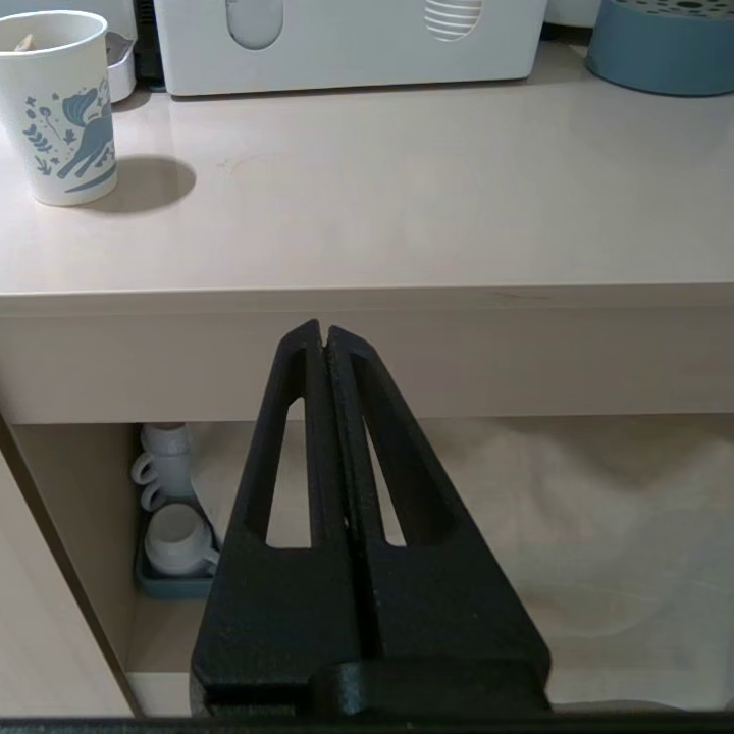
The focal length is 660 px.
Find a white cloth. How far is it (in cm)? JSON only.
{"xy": [694, 533], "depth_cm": 62.5}
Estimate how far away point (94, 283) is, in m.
0.340
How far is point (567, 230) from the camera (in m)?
0.364
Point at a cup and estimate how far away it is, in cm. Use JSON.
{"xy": [181, 554], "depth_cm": 70.9}
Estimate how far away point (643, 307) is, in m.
0.338
